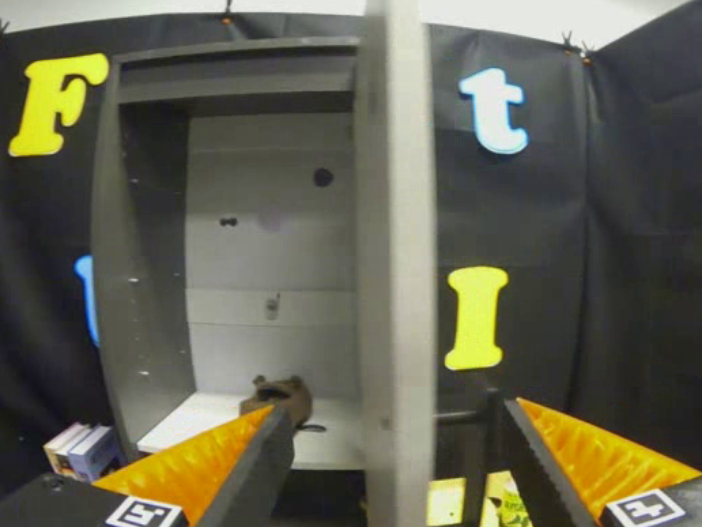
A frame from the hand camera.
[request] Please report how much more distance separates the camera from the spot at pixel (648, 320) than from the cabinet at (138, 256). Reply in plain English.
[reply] It's 0.424 metres deeper.
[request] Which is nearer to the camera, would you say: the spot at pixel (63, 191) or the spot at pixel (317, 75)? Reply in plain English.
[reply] The spot at pixel (317, 75), by the look of it.
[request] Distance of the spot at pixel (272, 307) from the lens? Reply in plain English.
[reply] About 0.808 metres.
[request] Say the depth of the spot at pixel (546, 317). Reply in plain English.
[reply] It's about 1.239 metres away.
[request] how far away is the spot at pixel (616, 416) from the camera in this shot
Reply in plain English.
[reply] Maybe 1.085 metres.
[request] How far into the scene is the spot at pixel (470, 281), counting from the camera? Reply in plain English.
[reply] Looks like 1.210 metres.
